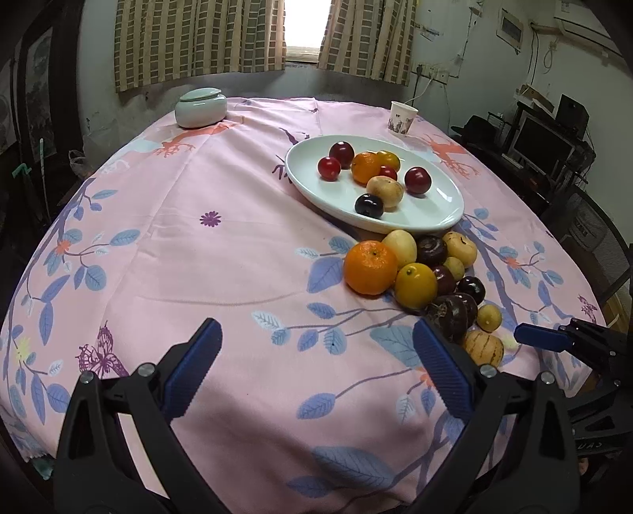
<question>please estimate depth for the paper cup at (402, 119)
Reply in plain English.</question>
<answer>The range from the camera to the paper cup at (402, 119) is 51.6 centimetres.</answer>
<question>please estimate depth for the spot at (214, 323)
Reply in plain English.</question>
<answer>The range from the camera to the spot at (214, 323) is 10.3 centimetres.</answer>
<question>please estimate depth for the pale lidded jar at (201, 108)
Reply in plain English.</question>
<answer>The range from the camera to the pale lidded jar at (201, 108) is 45.3 centimetres.</answer>
<question>please estimate depth for the spot at (510, 194)
Reply in plain English.</question>
<answer>The range from the camera to the spot at (510, 194) is 41.3 centimetres.</answer>
<question>please estimate depth for the spot at (168, 171)
Reply in plain English.</question>
<answer>The range from the camera to the spot at (168, 171) is 32.5 centimetres.</answer>
